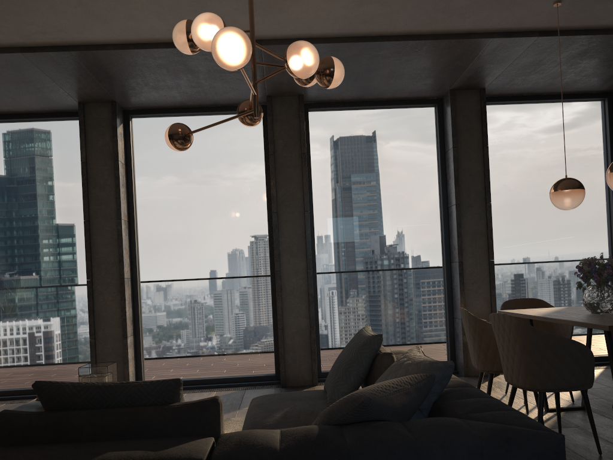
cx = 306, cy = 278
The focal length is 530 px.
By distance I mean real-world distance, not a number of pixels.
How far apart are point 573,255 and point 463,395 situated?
4.47 meters

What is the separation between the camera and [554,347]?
2960 mm

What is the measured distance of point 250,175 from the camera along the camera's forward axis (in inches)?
226

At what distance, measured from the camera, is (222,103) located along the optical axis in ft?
18.4

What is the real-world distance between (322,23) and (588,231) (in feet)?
12.5

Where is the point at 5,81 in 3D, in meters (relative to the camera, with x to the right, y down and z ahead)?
(-2.70, -1.77, 4.75)

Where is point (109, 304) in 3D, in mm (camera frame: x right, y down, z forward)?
(-2013, 266, 5396)

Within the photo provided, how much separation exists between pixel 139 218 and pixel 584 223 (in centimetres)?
489

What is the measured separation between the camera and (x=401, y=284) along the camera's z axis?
5.79m

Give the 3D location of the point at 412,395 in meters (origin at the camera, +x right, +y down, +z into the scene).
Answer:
(0.40, 0.44, 1.99)

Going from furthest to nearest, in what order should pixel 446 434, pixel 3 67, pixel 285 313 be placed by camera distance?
pixel 285 313 → pixel 3 67 → pixel 446 434

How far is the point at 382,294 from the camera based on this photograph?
5782 mm

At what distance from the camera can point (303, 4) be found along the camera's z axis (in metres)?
3.77

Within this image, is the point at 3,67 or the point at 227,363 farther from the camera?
the point at 227,363

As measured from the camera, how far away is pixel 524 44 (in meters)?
4.50

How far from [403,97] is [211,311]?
3.10 m

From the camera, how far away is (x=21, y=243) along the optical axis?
562cm

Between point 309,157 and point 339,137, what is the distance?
41cm

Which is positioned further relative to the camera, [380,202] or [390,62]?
[380,202]

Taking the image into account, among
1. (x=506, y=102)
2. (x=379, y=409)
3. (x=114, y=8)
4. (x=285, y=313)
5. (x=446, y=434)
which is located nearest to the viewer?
(x=446, y=434)

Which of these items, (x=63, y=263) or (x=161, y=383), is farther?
(x=63, y=263)

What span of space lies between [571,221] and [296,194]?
10.1 ft

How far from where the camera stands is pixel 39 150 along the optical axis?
18.5 ft
